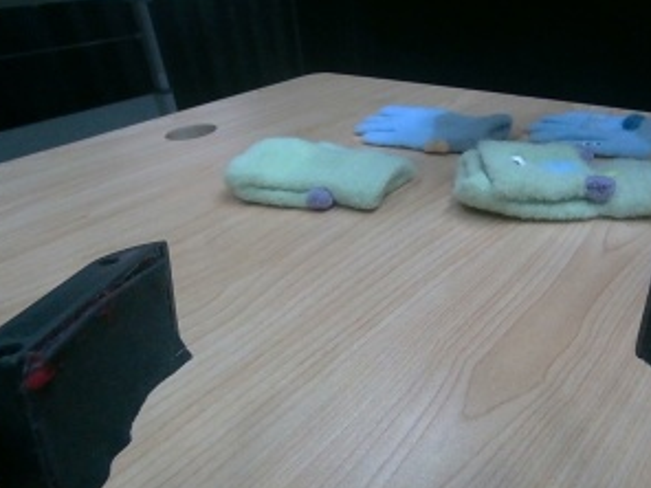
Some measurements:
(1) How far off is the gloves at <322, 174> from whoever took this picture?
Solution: about 0.302 meters
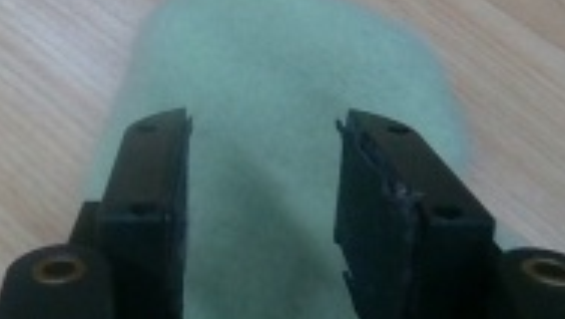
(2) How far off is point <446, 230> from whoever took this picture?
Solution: about 0.076 meters
